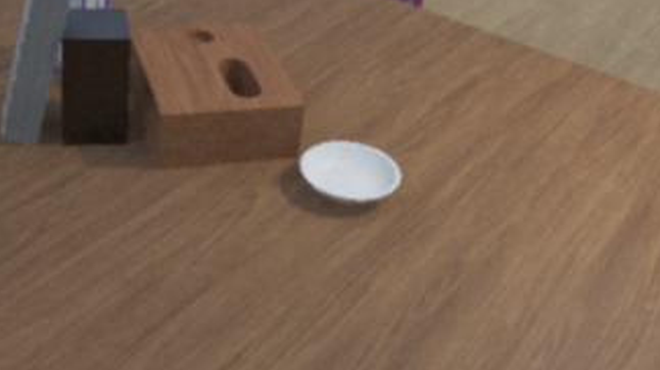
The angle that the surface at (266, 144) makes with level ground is 90 degrees.
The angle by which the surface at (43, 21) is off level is 90 degrees.
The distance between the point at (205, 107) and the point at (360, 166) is 161 millimeters.
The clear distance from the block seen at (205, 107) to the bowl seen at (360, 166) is 17 millimeters.
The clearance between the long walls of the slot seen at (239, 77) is 32 millimeters.
